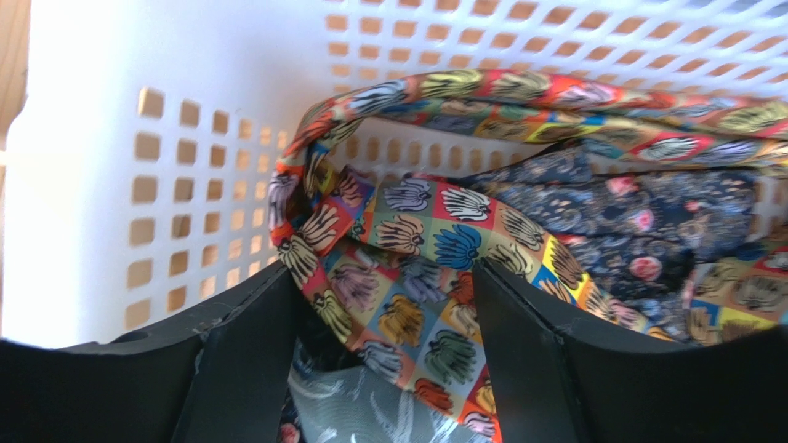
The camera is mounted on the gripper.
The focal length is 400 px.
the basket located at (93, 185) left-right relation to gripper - left
